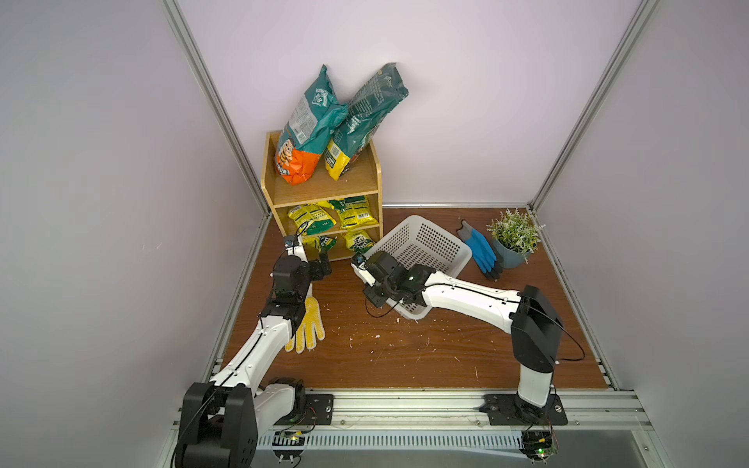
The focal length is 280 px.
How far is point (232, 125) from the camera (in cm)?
97.9
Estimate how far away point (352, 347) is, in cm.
85.8
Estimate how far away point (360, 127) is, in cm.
75.6
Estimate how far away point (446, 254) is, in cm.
102.8
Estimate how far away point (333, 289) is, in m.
0.986
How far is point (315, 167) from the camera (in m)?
0.826
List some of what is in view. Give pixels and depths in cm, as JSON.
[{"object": "potted green plant", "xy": [515, 236], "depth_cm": 91.4}]
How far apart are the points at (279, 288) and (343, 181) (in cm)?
37.3
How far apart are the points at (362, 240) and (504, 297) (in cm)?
63.2
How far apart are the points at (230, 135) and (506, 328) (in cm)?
102.1
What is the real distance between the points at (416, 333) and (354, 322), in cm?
19.8
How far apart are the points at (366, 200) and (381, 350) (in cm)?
49.6
